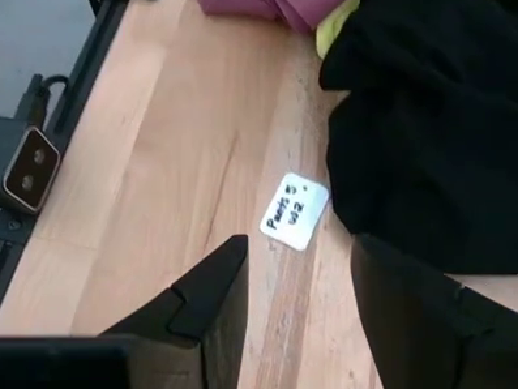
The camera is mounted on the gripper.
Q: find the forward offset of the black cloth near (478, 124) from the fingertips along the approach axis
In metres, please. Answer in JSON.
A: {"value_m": 0.129}
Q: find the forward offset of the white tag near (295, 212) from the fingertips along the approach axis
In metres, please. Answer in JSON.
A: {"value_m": 0.171}
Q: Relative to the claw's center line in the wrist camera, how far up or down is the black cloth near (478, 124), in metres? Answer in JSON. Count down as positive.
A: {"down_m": -0.003}
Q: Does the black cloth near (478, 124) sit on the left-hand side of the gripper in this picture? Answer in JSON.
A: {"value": false}
